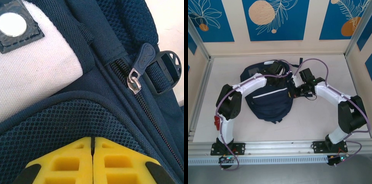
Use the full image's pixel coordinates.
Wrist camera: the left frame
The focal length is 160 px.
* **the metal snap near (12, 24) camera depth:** 0.084 m
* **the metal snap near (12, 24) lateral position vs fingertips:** left 0.042 m
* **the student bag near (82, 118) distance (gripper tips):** 0.017 m
